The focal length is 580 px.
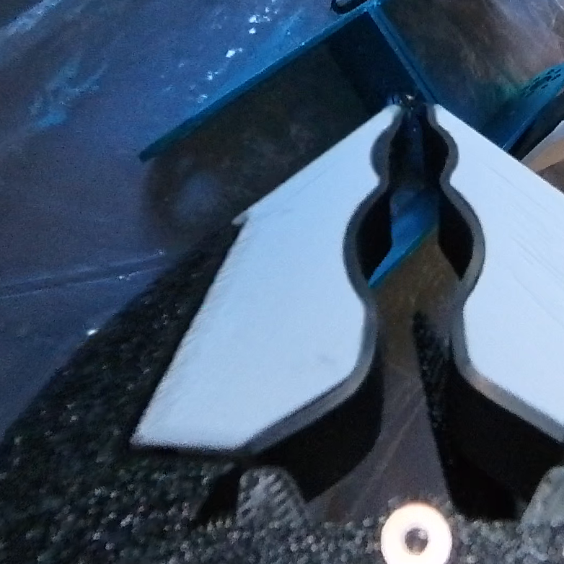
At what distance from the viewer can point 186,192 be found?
148 millimetres

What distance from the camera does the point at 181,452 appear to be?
2.85 inches

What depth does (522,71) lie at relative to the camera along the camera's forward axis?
18.7cm

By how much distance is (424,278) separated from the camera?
0.566 ft
